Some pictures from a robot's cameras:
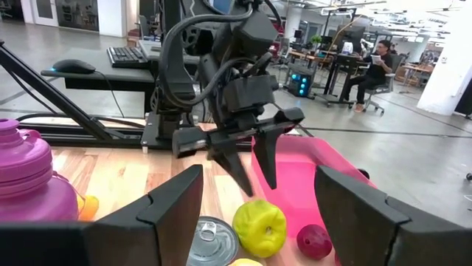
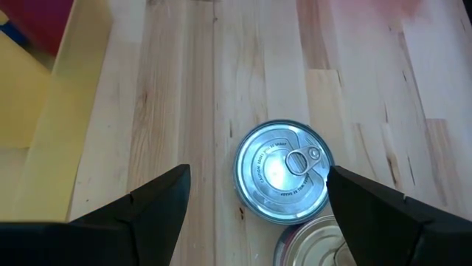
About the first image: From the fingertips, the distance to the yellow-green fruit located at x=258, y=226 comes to 22.3 centimetres.
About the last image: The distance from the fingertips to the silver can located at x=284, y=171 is 9.2 centimetres.
